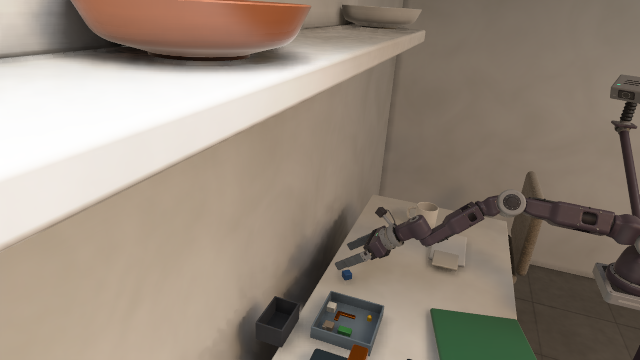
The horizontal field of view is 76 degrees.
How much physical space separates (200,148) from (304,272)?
1.452 metres

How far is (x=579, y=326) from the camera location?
2.353 m

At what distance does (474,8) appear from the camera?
8.109ft

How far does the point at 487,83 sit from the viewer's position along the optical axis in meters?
2.593

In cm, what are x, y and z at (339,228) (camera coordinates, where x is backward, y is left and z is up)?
(-212.1, -10.0, -25.0)

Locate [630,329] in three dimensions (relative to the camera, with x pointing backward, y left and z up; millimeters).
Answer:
(-2355, -1774, -854)

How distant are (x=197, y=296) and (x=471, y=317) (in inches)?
31.43

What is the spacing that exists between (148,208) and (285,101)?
17.04 inches

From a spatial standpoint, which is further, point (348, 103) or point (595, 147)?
point (595, 147)

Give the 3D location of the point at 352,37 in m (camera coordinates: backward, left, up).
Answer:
(-0.871, -0.069, 0.301)

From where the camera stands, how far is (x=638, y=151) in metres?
2.441

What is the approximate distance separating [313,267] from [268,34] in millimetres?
1482

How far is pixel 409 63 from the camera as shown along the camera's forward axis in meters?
2.713

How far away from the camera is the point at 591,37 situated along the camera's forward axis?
7.622 feet

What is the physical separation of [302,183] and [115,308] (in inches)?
33.08

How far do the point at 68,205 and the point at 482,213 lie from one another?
1.097 m

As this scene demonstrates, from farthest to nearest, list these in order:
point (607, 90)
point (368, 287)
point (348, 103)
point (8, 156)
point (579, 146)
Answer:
point (579, 146) → point (607, 90) → point (348, 103) → point (368, 287) → point (8, 156)

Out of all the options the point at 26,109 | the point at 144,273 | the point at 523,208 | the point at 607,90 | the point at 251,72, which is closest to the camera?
the point at 26,109

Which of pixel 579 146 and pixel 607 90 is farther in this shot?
pixel 579 146

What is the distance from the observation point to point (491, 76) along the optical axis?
8.435 feet

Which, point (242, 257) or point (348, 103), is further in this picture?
point (348, 103)

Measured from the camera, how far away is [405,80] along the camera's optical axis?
2760 mm

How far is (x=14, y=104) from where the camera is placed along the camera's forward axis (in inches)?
9.55
